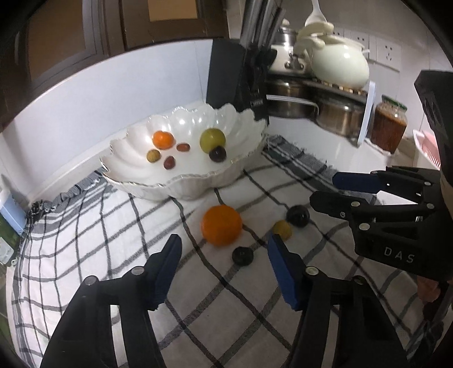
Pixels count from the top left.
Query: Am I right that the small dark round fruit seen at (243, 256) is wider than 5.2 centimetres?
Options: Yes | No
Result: No
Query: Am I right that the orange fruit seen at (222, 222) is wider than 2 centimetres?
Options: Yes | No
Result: Yes
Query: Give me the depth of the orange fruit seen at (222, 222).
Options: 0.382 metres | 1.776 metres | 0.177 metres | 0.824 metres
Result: 0.177 metres
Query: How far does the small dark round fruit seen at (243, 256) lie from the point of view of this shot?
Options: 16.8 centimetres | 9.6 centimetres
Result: 16.8 centimetres
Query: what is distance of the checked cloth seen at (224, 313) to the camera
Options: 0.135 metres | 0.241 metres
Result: 0.135 metres
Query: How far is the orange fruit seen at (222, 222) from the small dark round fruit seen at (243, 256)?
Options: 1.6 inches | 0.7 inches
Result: 1.6 inches
